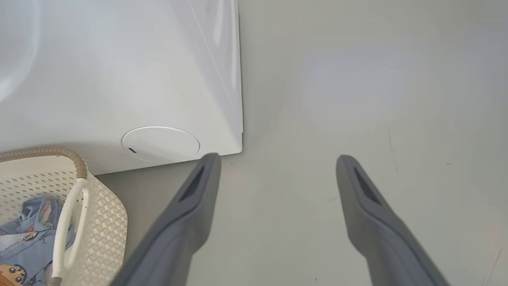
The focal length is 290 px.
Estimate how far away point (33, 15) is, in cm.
22.1
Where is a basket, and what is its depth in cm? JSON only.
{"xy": [108, 223], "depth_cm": 36.8}
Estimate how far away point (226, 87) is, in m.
0.38
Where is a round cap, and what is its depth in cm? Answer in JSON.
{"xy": [161, 144], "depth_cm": 40.1}
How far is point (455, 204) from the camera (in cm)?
36.7
